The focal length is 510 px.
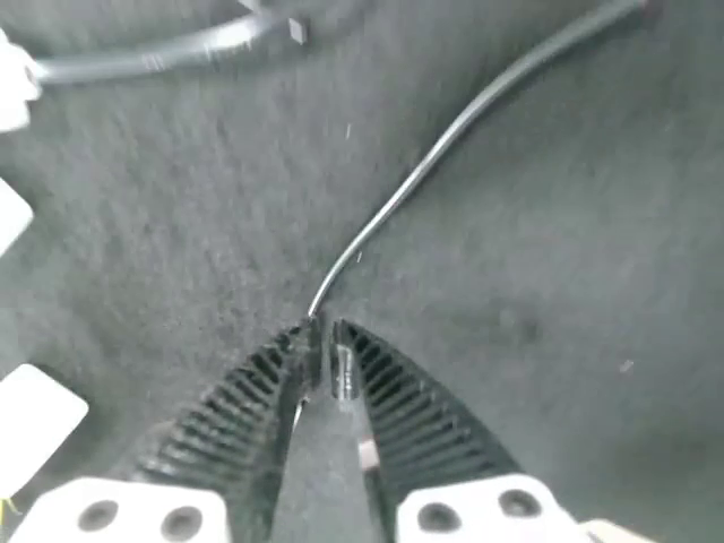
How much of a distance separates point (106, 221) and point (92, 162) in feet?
0.063

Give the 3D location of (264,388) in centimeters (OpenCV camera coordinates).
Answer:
(-1.9, 2.5, 10.5)

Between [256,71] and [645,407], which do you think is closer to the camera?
[256,71]

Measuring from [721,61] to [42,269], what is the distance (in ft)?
0.700

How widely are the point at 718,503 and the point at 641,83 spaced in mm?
159

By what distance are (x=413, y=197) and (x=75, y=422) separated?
15.9 centimetres

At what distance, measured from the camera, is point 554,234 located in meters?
0.154

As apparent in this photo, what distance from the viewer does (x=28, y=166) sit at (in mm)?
162

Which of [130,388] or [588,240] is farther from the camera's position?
[130,388]

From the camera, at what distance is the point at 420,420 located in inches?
3.73

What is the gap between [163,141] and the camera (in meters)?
0.154

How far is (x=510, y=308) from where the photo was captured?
16.5 cm

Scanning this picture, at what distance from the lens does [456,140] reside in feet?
0.479

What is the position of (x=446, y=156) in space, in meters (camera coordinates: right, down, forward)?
(0.026, -0.031, 0.148)

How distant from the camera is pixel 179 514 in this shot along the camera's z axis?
7.5 centimetres

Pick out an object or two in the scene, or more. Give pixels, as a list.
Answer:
- thin black cord [453,126]

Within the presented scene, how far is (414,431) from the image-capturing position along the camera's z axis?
3.63 inches

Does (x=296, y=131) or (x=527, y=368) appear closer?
(x=296, y=131)
